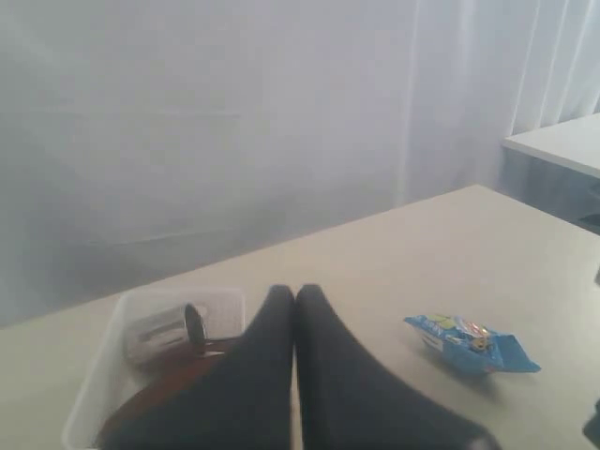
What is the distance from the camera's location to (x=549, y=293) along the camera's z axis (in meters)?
0.76

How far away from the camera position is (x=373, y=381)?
0.07m

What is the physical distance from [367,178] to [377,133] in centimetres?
12.6

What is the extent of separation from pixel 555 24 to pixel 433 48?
1.572 ft

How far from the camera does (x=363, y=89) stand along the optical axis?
1.11 metres

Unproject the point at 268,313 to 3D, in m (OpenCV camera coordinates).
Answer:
(-0.006, 0.023, 0.098)

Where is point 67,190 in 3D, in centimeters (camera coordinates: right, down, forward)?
(-44.1, -2.8, 88.7)

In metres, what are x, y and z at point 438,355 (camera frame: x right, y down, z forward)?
(0.184, 0.199, 0.615)

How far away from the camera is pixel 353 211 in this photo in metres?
1.27

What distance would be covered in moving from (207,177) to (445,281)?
1.781 ft

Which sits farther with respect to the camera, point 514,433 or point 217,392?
point 514,433

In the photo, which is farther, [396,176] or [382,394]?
[396,176]

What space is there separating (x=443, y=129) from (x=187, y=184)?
2.432 feet

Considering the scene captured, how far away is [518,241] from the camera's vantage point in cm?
91.1

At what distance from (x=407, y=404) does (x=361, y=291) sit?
0.69 m

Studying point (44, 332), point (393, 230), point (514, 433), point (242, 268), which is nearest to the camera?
point (514, 433)

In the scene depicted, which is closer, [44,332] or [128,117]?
[44,332]

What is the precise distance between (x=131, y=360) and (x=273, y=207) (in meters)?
0.63

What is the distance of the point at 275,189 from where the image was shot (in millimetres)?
1115

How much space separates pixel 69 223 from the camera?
91.5 centimetres

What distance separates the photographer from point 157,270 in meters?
1.06

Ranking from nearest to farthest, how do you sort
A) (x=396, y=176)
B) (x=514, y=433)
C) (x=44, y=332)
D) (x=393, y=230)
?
1. (x=514, y=433)
2. (x=44, y=332)
3. (x=393, y=230)
4. (x=396, y=176)

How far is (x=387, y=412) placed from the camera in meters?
0.06
